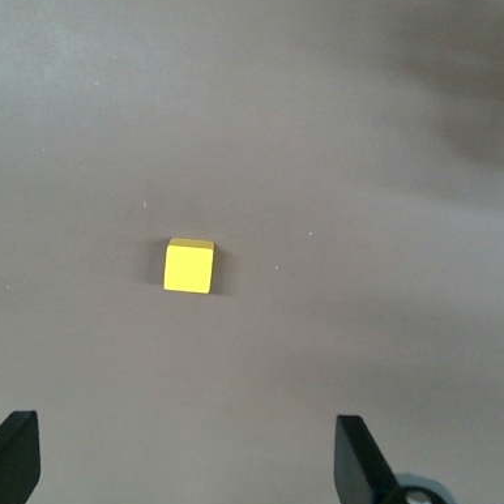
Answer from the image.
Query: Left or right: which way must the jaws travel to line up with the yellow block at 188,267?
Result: Horizontally, the yellow block at 188,267 is offset from the gripper to the left.
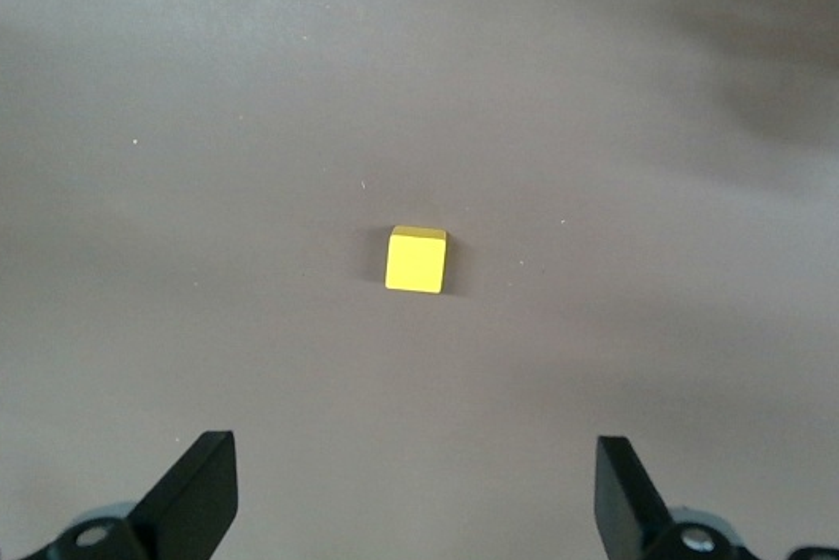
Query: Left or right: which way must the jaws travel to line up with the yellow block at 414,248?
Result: Horizontally, the yellow block at 414,248 is offset from the gripper to the left.
